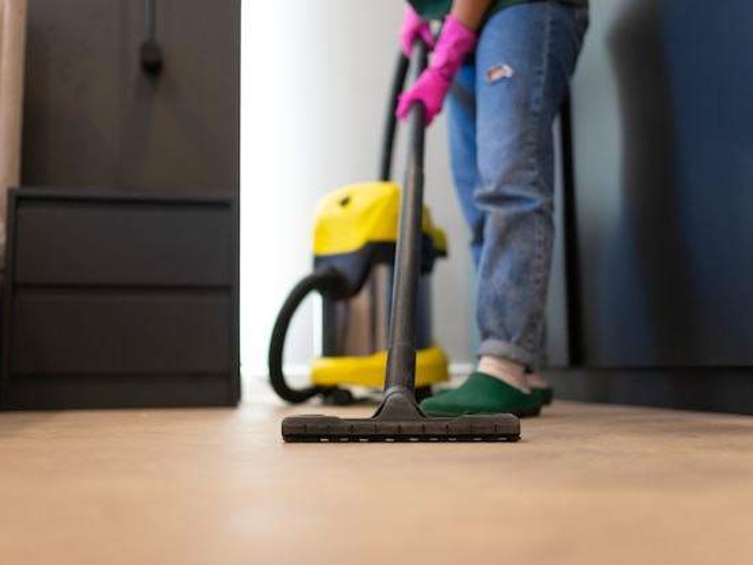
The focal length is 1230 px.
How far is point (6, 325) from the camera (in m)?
2.558
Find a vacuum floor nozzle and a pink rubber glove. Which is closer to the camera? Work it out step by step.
Vacuum floor nozzle: at (401, 426), depth ≈ 166.3 cm
Pink rubber glove: at (439, 71), depth ≈ 227.8 cm
Comparison: 166.3 < 227.8
Closer: vacuum floor nozzle
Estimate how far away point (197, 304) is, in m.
2.649
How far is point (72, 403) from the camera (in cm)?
259.3
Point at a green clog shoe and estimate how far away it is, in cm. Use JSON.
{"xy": [482, 399], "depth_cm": 208.8}
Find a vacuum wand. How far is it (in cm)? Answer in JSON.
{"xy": [404, 339], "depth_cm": 183.2}
